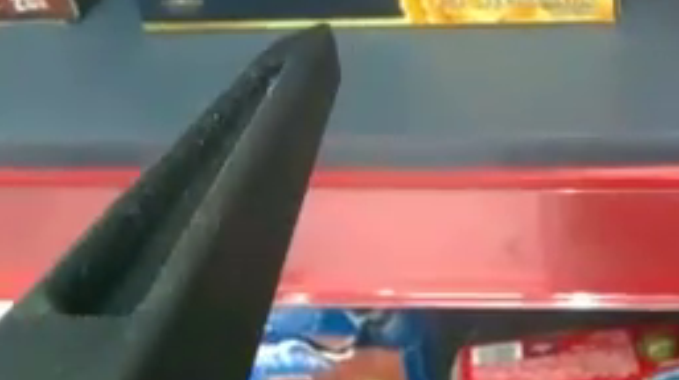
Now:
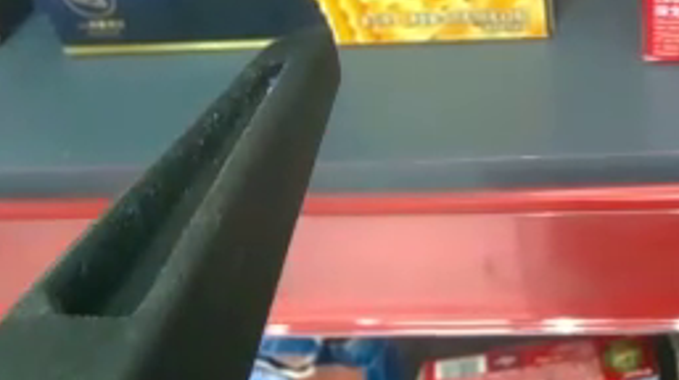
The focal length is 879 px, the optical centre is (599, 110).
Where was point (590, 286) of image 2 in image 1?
[661, 262]
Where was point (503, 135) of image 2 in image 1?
[576, 115]
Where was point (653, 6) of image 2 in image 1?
out of view
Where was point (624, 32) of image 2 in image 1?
out of view
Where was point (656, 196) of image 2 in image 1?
out of view
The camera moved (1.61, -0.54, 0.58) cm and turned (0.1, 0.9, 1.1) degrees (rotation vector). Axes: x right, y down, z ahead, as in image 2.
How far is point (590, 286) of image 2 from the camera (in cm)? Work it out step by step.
In image 1: (661, 262)
Lens distortion: small
With the camera's turn undone = (661, 262) rotated by (-0.1, -0.9, -1.1) degrees = (650, 262)
Parallax in x = 650 − 590 = 60 px
Pixels from centre = 650 − 599 = 51 px
Depth = (focal length × move right − pixels from centre × move ahead) / parallax = (879 × 1.61 − 51 × 0.58) / 60 = (1415.19 − 29.58) / 60 = 1385.61 / 60 = 23.1 cm
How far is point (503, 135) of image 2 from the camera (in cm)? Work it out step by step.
In image 1: (576, 115)
Lens distortion: small
With the camera's turn undone = (576, 115) rotated by (-0.1, -0.9, -1.1) degrees = (562, 117)
Parallax in x = 562 − 503 = 59 px
Pixels from centre = 562 − 599 = -37 px
Depth = (focal length × move right − pixels from centre × move ahead) / parallax = (879 × 1.61 − (-37) × 0.58) / 59 = (1415.19 − (-21.46)) / 59 = 1436.65 / 59 = 24.4 cm
